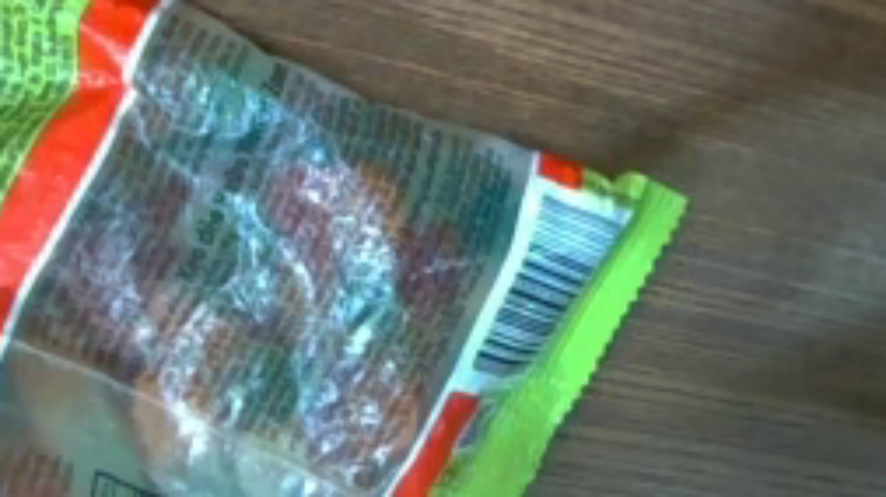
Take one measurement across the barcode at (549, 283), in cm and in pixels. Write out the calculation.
True size: about 3.1 cm
Edges: (508, 375), (583, 209)
Apparent size = sqrt((583 - 508)^2 + (375 - 209)^2) = 182 px
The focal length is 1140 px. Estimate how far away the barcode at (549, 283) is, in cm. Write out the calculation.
Depth = focal length * true size / apparent size = 1140 * 3.1 / 182 = 19.4 cm
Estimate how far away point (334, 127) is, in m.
0.17
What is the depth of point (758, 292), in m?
0.23
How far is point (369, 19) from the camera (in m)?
0.20
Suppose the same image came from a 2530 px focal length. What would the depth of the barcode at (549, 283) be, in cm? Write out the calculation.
Depth = focal length * true size / apparent size = 2530 * 3.1 / 182 = 43.1 cm
